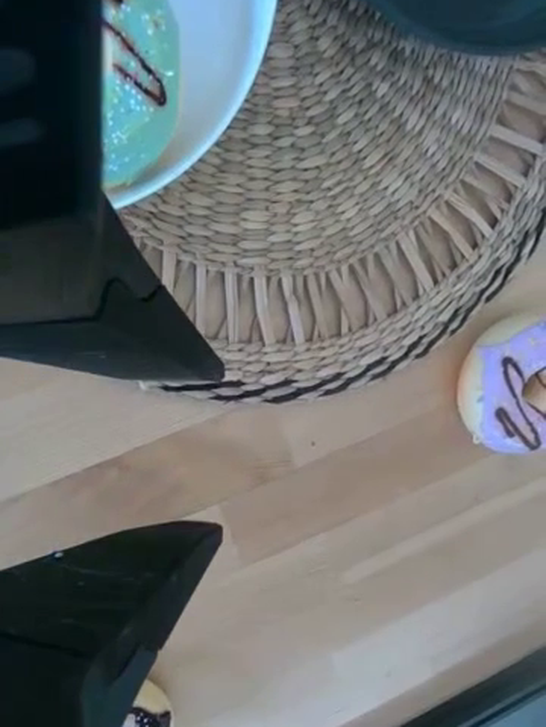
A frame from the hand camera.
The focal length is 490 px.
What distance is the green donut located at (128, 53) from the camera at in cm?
17.5 centimetres
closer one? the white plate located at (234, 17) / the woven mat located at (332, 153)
the white plate
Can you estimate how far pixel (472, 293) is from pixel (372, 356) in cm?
6.8 centimetres
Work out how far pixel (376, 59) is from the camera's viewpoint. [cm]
23.5 centimetres
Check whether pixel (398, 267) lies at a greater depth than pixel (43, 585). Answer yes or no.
yes
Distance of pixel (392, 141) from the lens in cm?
24.5 centimetres
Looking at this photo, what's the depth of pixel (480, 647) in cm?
35.1 centimetres
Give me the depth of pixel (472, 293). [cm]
27.7 centimetres
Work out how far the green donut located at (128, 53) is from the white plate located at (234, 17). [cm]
5.5 centimetres
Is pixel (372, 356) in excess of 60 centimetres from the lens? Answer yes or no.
no
